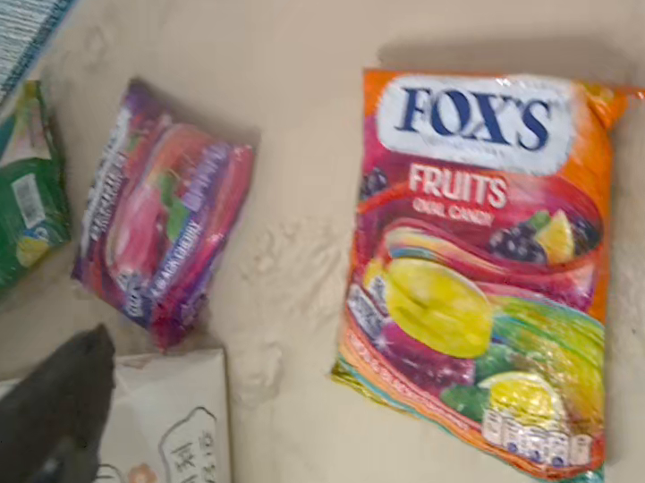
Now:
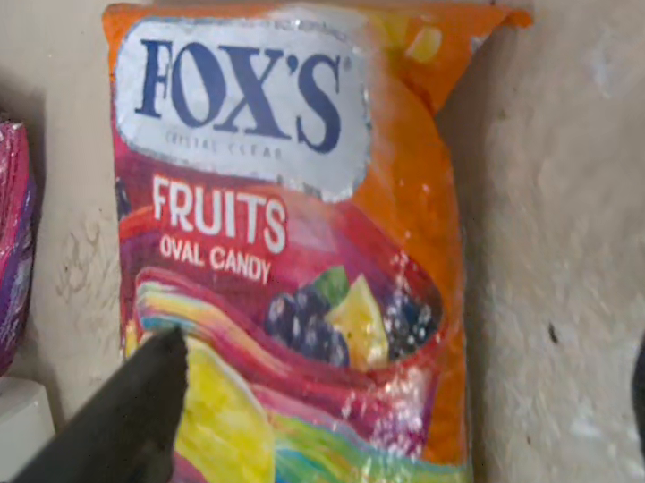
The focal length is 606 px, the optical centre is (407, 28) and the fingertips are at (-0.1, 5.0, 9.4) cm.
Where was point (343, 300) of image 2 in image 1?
[545, 227]
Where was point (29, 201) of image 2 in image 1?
[238, 204]
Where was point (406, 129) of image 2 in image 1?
[597, 136]
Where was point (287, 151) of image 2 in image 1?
[509, 151]
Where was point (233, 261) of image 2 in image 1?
[465, 214]
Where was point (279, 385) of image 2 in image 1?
[497, 279]
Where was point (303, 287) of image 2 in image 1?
[517, 224]
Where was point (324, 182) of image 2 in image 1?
[535, 167]
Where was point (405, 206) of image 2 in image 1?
[592, 175]
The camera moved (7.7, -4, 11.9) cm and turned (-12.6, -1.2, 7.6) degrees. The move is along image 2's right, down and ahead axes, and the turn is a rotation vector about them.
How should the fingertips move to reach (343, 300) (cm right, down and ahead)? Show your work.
Match in image 1: (545, 227)
Lens distortion: small
Corrected for the turn = (545, 227) rotated by (12.6, 1.2, -7.6) degrees = (568, 68)
Shift in y = 68 − 300 = -232 px
Pixels from centre = 68 − 28 = 40 px
Depth = (focal length × move down − pixels from centre × move ahead) ÷ shift = (606 × (-4) − 40 × 11.9) ÷ (-232) = (-2424 − 476) ÷ (-232) = -2900 ÷ (-232) = 12.5 cm
Right of the camera ≈ -1.3 cm
Down from the camera ≈ 5.3 cm
Offset = (right, down, depth) − fingertips = (-1.3, 5.3, 12.5) − (-0.1, 5.0, 9.4) = (-1.2, 0.3, 3.1) cm
Between the fingers? no
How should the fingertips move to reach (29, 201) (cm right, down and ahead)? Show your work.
Match in image 1: (238, 204)
Lens distortion: small
Corrected for the turn = (238, 204) rotated by (12.6, 1.2, -7.6) degrees = (273, 85)
Shift in x = 273 − 29 = 244 px
Pixels from centre = 273 − 407 = -134 px
Depth = (focal length × move right − pixels from centre × move ahead) ÷ shift = (606 × 7.7 − (-134) × 11.9) ÷ 244 = (4666.2 − (-1594.6)) ÷ 244 = 6260.8 ÷ 244 = 25.7 cm
Right of the camera ≈ -16.1 cm
Down from the camera ≈ 6.9 cm
Offset = (right, down, depth) − fingertips = (-16.1, 6.9, 25.7) − (-0.1, 5.0, 9.4) = (-16.0, 1.9, 16.3) cm
Between the fingers? no
